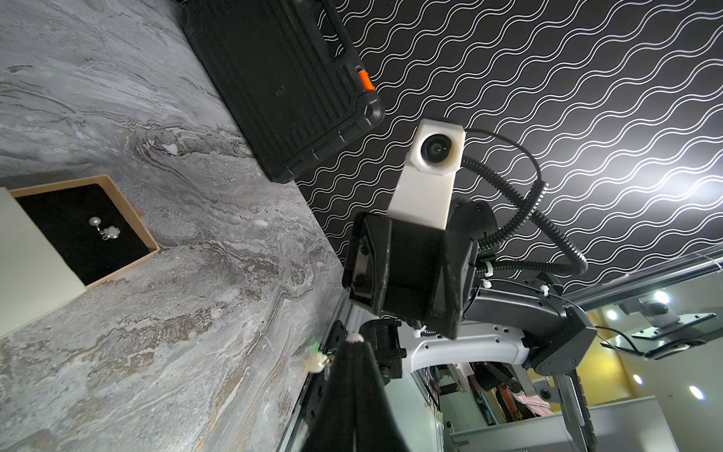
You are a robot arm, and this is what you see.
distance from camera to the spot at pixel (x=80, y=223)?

22.7 centimetres

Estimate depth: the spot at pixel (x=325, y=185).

71.6 centimetres

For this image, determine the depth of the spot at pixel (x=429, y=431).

75.1 centimetres

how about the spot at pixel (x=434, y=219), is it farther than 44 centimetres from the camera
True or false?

false

